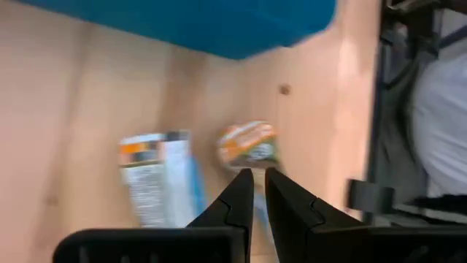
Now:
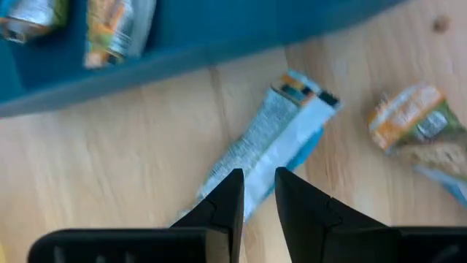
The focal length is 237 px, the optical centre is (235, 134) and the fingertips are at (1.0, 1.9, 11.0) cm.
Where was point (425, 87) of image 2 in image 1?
[266, 124]
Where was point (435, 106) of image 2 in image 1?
[268, 139]
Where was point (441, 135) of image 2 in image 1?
[265, 161]
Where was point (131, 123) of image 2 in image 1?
out of view
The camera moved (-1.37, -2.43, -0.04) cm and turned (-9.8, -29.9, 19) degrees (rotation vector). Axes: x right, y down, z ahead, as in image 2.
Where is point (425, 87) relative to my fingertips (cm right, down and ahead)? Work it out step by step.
Match in image 1: (266, 124)
Lens distortion: small
Corrected for the turn = (266, 124) rotated by (9.8, 29.9, -19) degrees = (402, 38)
Parallax in y = 38 - 87 = -49 px
Pixels from centre = 38 - 134 = -96 px
Depth = (focal length * move down - pixels from centre * move ahead) / parallax = (237 * (-2.43) - (-96) * (-0.04)) / (-49) = (-575.91 - 3.84) / (-49) = -579.75 / (-49) = 11.8 cm
Right of the camera ~ 9.6 cm
Down from the camera ~ -2.4 cm
From the fingertips = (right, down, depth) - fingertips = (9.6, -2.4, 11.8) - (1.0, 1.9, 11.0) = (8.6, -4.3, 0.8) cm
Is that point where the fingertips would close? no
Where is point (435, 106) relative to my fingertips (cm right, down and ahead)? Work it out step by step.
Match in image 1: (268, 139)
Lens distortion: small
Corrected for the turn = (268, 139) rotated by (9.8, 29.9, -19) degrees = (410, 55)
Parallax in y = 55 - 106 = -51 px
Pixels from centre = 55 - 134 = -79 px
Depth = (focal length * move down - pixels from centre * move ahead) / parallax = (237 * (-2.43) - (-79) * (-0.04)) / (-51) = (-575.91 - 3.16) / (-51) = -579.07 / (-51) = 11.4 cm
Right of the camera ~ 9.8 cm
Down from the camera ~ -1.4 cm
From the fingertips = (right, down, depth) - fingertips = (9.8, -1.4, 11.4) - (1.0, 1.9, 11.0) = (8.8, -3.3, 0.4) cm
Is that point where the fingertips would close? no
